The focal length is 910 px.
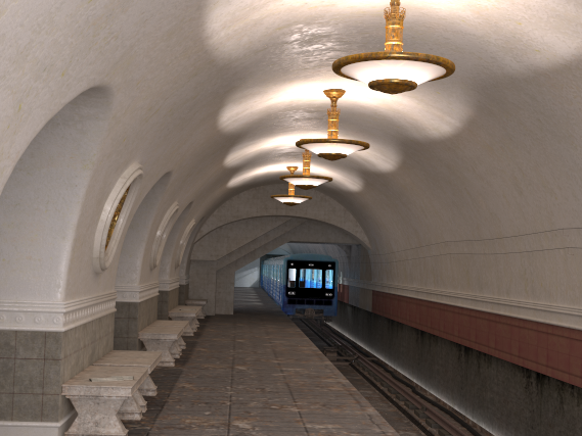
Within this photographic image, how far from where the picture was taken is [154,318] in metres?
16.7

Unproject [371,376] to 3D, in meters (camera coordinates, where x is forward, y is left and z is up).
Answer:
(22.12, -1.97, -3.87)

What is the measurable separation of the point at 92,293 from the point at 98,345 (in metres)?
0.80

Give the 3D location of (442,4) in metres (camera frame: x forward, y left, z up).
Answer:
(8.05, -1.34, 1.90)

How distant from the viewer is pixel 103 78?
20.5 ft

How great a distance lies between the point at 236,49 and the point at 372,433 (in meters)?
3.94

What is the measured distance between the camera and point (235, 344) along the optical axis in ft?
59.4

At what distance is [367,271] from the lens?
28692 mm

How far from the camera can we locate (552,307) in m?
11.7

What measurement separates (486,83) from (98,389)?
5207 mm

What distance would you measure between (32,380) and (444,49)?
5.20 meters

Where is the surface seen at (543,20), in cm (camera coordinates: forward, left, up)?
(763, -212, 166)

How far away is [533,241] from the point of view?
12186 mm

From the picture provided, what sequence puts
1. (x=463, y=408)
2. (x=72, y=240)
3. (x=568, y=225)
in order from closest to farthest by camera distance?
(x=72, y=240) → (x=568, y=225) → (x=463, y=408)

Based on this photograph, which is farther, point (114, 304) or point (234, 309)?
point (234, 309)

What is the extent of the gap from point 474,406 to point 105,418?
9.30 m

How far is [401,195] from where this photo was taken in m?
18.7

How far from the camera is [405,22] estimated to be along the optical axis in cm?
879

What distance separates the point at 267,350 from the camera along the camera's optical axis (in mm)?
17046

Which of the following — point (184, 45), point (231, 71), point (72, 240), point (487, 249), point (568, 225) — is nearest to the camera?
point (184, 45)

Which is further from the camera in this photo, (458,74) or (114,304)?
(114,304)

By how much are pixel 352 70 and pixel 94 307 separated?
13.2 ft
